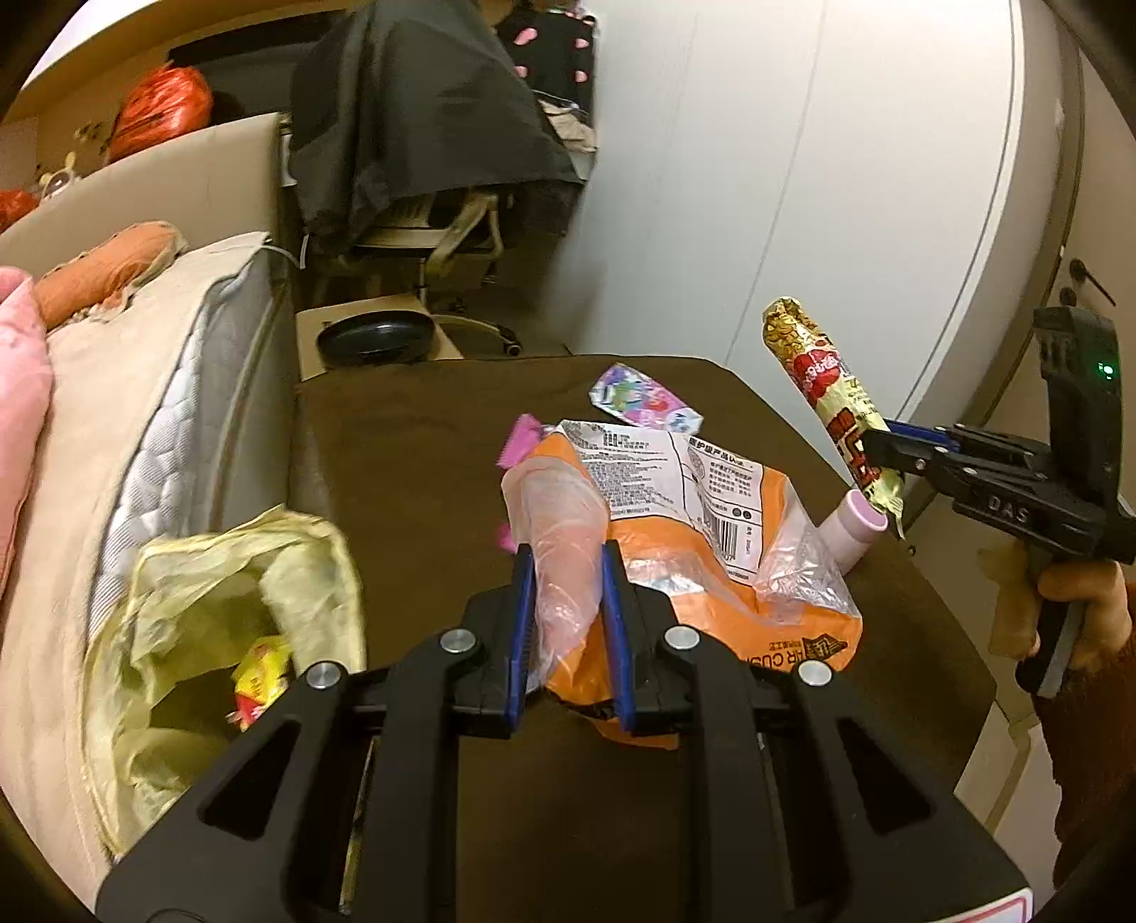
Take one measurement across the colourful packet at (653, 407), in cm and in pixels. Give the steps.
True size ≈ 11.8 cm
Edges: (598, 379), (699, 431)
Apparent size = √((699 − 598)² + (431 − 379)²) = 114 px
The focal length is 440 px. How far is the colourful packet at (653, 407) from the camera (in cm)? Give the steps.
Distance from the camera = focal length × true size ÷ apparent size = 440 × 11.8 ÷ 114 = 45.5 cm
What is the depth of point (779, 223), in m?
0.648
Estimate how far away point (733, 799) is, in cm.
4.1
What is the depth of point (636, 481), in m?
0.153
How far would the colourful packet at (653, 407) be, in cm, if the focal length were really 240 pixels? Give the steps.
Distance from the camera = focal length × true size ÷ apparent size = 240 × 11.8 ÷ 114 = 24.8 cm
